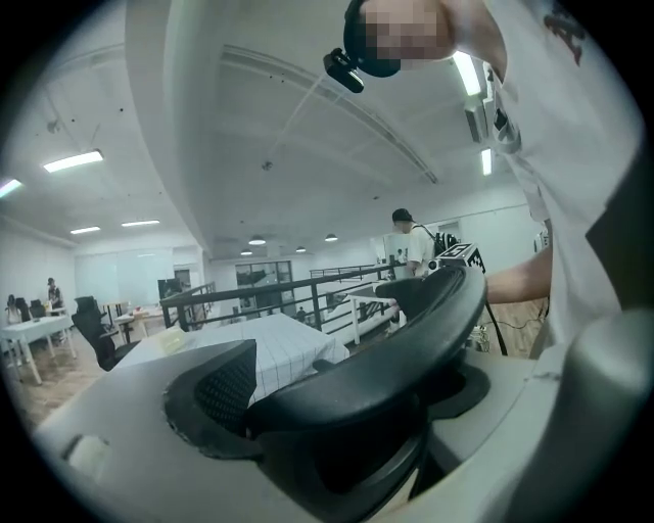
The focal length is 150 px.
(1) Where in the image can you see a tape measure?
Solution: There isn't a tape measure in this view.
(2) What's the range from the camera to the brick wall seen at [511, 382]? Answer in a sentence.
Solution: I don't see a brick wall.
(3) At which pixel can you see a desk, and how far away, in centimetres?
Solution: [282, 347], 73 cm
(4) Estimate, in the real 3D scene, the distance from point [366, 171] to point [442, 153]. Answer in a sentence.
Solution: The actual distance between point [366, 171] and point [442, 153] is close to 192 cm.
(5) How far away from the viewer does point [342, 160] sit? Answer in a sentence.
Solution: The range from the camera to point [342, 160] is 307 cm.
